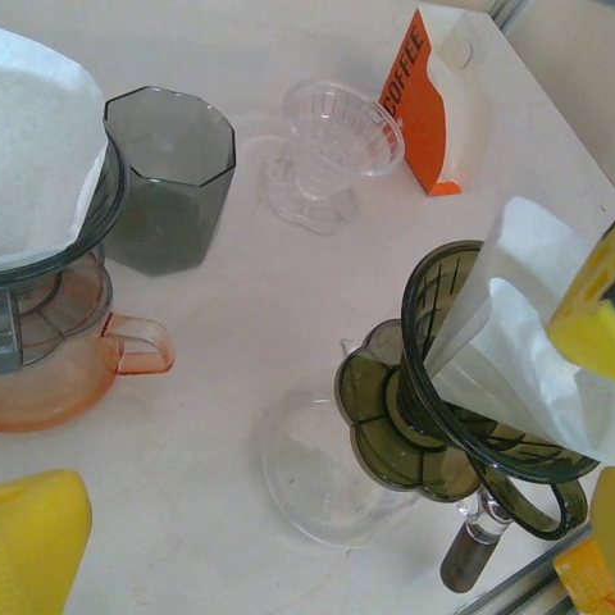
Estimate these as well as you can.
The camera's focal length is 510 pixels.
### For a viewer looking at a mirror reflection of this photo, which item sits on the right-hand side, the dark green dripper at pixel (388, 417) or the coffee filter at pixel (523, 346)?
the dark green dripper

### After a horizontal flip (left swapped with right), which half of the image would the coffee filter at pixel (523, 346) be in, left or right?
left

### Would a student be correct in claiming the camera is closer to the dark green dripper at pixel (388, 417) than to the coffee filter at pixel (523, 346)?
no

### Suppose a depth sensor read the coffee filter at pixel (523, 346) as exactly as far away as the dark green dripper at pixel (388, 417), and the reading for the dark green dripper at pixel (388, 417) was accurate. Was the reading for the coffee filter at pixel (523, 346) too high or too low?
too high

